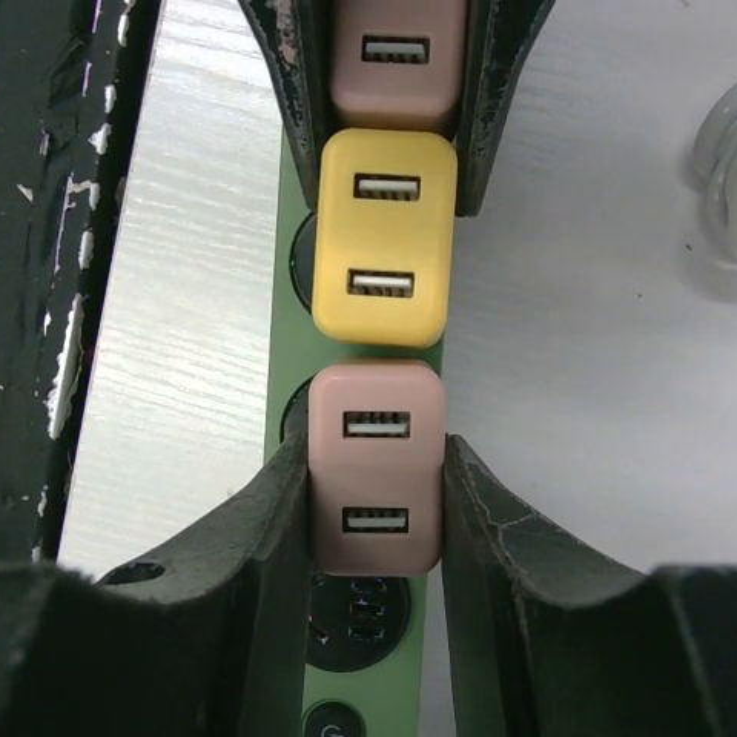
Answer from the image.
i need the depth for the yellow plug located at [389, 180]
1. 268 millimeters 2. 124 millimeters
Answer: 2.
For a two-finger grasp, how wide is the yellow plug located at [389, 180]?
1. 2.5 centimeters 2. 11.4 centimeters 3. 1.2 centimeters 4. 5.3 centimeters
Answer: 1.
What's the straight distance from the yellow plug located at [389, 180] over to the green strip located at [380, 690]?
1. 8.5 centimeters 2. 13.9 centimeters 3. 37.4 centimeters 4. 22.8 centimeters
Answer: 2.
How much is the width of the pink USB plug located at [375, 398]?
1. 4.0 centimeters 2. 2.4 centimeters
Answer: 2.
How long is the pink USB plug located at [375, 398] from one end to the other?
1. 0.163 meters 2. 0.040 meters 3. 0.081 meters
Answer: 2.
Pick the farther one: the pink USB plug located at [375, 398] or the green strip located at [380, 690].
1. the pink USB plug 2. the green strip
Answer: 2.
